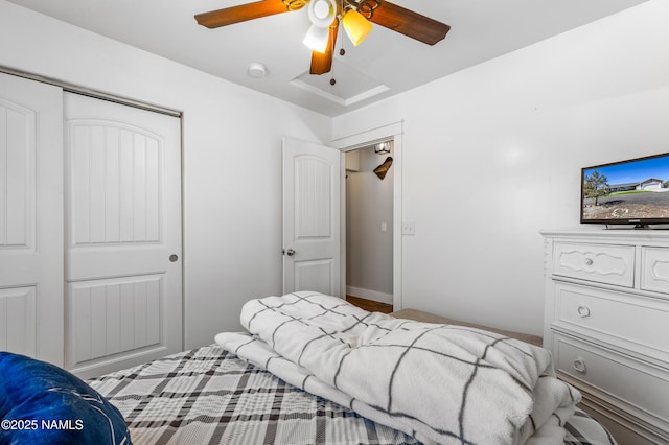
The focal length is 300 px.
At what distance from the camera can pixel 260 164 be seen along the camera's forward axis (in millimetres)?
2746

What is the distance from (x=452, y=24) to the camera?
1.82 metres

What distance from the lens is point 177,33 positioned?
193 centimetres

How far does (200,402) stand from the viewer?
0.91m

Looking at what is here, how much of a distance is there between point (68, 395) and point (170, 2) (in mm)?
1956

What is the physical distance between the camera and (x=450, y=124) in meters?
2.43

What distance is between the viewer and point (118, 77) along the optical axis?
201 cm

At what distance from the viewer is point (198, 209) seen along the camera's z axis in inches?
93.2

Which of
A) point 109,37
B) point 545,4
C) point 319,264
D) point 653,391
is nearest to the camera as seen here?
point 653,391

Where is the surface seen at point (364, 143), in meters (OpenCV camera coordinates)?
(0.31, -0.82, 3.09)

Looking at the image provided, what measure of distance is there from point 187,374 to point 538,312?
2.07 meters

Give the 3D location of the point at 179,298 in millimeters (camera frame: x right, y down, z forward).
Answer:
(-1202, 587, 2295)

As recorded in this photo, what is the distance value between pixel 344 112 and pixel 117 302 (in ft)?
8.78

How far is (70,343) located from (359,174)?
3.81m

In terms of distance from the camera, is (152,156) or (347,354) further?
(152,156)

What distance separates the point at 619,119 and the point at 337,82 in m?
1.99

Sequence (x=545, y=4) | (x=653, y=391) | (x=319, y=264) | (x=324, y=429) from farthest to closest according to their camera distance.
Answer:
(x=319, y=264) > (x=545, y=4) > (x=653, y=391) > (x=324, y=429)

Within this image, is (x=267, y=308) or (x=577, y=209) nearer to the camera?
(x=267, y=308)

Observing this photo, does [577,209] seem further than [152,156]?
No

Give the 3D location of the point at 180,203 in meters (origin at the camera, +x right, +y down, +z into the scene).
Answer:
(-1.20, -0.15, 2.31)

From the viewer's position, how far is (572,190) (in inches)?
72.0

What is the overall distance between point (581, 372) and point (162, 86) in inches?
121

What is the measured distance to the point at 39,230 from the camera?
175 centimetres
